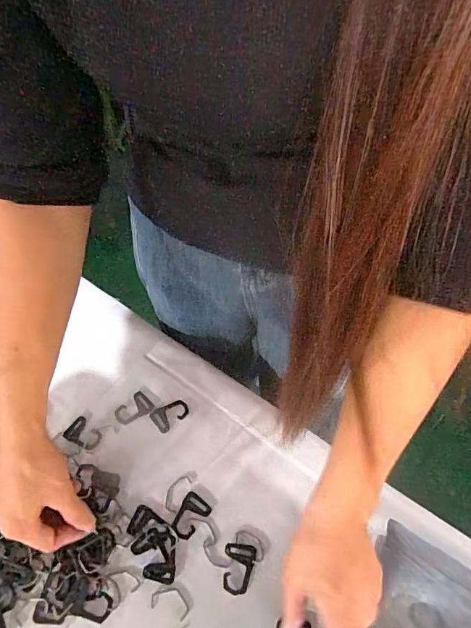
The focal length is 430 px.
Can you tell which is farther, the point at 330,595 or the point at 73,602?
the point at 73,602

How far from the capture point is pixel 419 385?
11.61 inches

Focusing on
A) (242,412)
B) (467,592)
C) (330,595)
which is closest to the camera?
(330,595)

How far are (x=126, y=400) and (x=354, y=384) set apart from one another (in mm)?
289

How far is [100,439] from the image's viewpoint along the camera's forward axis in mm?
475

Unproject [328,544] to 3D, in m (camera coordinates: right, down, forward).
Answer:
(0.070, 0.173, 0.321)

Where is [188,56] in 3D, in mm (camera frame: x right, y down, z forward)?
(-51, -276, 460)

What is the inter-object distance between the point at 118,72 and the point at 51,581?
0.523 meters

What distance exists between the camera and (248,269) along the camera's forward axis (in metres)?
0.407

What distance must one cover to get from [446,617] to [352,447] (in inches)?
7.38

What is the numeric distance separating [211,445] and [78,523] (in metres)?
0.160

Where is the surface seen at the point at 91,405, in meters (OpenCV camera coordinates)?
(-0.171, 0.110, 0.498)

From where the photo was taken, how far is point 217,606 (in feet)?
1.275

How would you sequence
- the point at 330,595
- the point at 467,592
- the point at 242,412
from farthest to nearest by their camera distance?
the point at 242,412 → the point at 467,592 → the point at 330,595

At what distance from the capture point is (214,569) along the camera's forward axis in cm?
40.4

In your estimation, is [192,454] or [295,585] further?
[192,454]

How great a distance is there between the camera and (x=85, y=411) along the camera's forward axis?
1.623 feet

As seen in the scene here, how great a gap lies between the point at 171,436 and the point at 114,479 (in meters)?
0.075

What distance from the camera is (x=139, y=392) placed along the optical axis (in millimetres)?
508

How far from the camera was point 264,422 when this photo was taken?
489mm

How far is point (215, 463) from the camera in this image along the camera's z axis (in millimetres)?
464

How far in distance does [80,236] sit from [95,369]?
221 mm

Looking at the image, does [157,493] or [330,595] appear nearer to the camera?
[330,595]
